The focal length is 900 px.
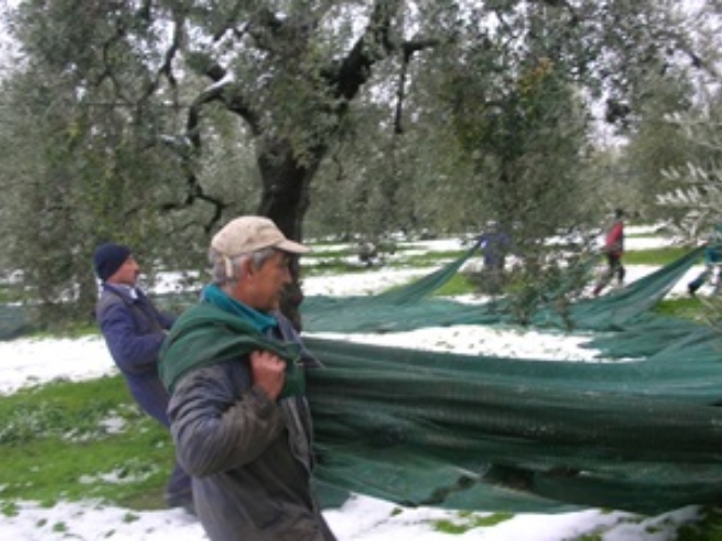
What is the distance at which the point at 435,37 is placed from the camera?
6513 mm

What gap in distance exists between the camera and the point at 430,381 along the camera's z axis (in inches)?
151

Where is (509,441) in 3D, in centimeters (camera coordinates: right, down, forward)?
(63, 73, 384)

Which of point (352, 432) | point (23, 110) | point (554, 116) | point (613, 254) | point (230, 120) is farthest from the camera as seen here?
point (613, 254)

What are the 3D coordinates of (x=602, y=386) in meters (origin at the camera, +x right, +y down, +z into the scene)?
(1.44, 0.69, 5.36)

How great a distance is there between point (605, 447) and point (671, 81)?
2.91m

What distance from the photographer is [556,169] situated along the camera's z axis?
20.2 feet

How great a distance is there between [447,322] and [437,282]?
4.83 ft

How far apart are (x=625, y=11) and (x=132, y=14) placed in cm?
348

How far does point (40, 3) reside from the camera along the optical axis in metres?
6.61

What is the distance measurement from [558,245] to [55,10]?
12.9ft

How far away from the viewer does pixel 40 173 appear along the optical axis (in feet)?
27.9

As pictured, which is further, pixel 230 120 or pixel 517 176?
pixel 230 120

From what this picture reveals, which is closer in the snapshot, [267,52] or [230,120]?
[267,52]

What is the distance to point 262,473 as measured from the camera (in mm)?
2739

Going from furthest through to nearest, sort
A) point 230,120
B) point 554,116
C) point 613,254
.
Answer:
point 613,254 > point 230,120 > point 554,116

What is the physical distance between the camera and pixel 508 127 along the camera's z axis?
6234 mm

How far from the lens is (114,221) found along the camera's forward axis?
24.1 feet

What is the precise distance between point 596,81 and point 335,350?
9.49ft

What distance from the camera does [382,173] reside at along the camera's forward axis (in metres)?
9.02

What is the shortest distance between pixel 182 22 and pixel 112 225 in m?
1.82

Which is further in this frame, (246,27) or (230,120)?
(230,120)

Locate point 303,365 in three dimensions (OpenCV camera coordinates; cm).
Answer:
(-22, 36, 342)
